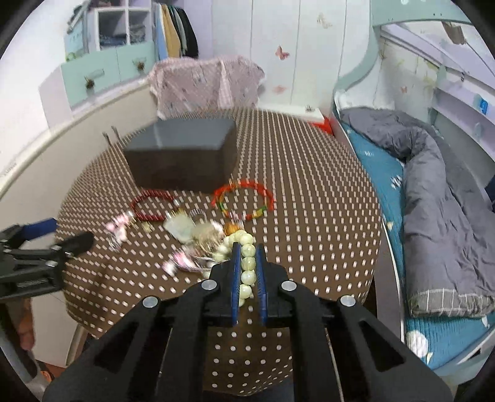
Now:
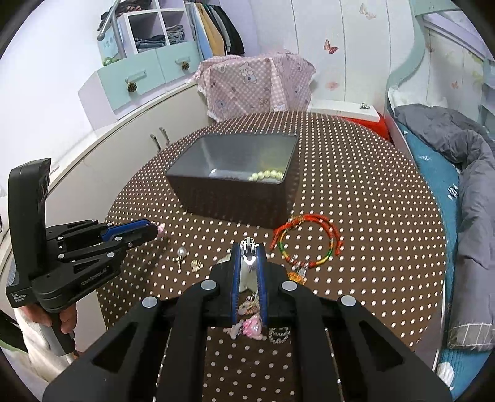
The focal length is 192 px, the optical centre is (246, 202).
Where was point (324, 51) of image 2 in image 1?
[275, 57]
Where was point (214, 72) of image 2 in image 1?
[167, 73]
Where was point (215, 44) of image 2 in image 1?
[172, 46]
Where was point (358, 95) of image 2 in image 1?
[304, 98]
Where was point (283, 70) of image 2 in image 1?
[233, 73]
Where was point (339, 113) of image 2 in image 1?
[284, 115]
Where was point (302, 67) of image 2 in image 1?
[251, 71]
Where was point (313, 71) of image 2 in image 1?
[262, 76]
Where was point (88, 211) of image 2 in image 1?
[42, 209]
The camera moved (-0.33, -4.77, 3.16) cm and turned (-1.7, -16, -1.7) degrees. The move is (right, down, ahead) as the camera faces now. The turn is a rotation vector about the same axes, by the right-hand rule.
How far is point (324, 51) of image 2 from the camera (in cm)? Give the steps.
Same point in image 1: (275, 57)
Lens distortion: too large to triangulate
Estimated depth ≈ 107.6 cm
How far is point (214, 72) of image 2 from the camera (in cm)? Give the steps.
Same point in image 1: (167, 73)
Lens distortion: too large to triangulate
Estimated depth ≈ 91.8 cm
